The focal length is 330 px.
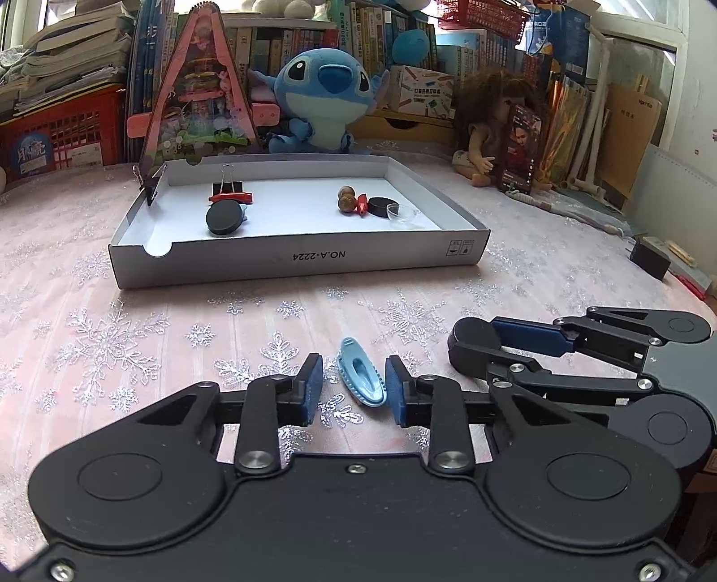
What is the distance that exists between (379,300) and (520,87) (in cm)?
52.5

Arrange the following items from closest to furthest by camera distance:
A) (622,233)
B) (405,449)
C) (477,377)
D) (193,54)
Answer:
1. (405,449)
2. (477,377)
3. (193,54)
4. (622,233)

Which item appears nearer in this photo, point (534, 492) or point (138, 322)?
point (534, 492)

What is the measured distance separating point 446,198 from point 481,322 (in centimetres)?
17.6

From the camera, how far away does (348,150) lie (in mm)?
459

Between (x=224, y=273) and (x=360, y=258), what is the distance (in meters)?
0.097

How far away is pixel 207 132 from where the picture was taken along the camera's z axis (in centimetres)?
39.0

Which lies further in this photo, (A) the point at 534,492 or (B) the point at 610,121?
(B) the point at 610,121

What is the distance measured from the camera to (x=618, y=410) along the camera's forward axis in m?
0.089

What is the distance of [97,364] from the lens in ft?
0.467

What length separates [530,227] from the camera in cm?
40.2

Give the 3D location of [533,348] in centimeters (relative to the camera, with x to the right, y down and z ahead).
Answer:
(10.6, 4.0, 17.8)

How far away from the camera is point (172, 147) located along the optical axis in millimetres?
377

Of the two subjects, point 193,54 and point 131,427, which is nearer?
point 131,427

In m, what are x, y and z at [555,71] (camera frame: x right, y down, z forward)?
(0.484, -0.517, 0.587)

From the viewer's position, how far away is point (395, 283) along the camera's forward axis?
9.72 inches

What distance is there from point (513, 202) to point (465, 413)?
47.7 centimetres

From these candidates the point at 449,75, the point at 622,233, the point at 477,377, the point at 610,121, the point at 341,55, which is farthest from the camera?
the point at 610,121

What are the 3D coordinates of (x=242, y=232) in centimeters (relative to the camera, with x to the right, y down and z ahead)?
(-9.9, -4.4, 27.7)

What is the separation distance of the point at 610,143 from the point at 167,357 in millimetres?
987

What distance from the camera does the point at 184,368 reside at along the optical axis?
15.7 centimetres

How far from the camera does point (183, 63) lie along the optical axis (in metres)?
0.314

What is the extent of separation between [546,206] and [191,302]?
0.527 metres
